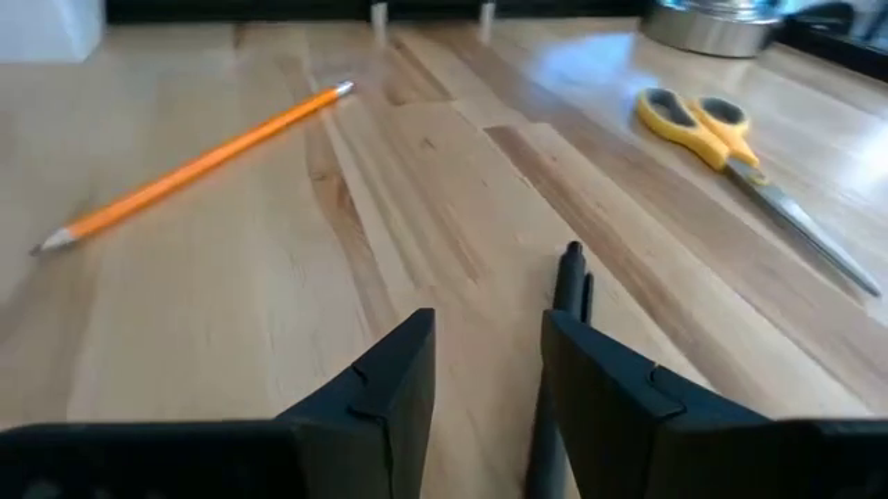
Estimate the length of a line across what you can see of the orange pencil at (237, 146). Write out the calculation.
Physical size ≈ 18.8 cm
Endpoints: (37, 253), (354, 85)
Size in the image = √((354 − 37)² + (253 − 85)²) = 359 px
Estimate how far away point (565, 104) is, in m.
0.308
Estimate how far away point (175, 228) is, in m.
0.178
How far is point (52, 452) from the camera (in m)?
0.035
